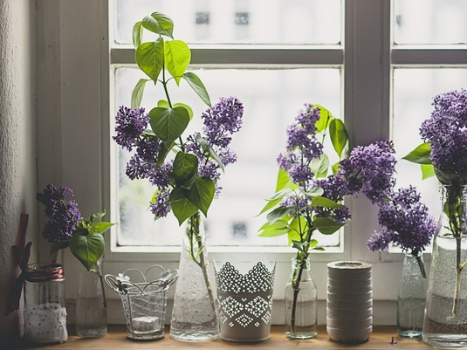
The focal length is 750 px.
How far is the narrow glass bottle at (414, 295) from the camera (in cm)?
175.6
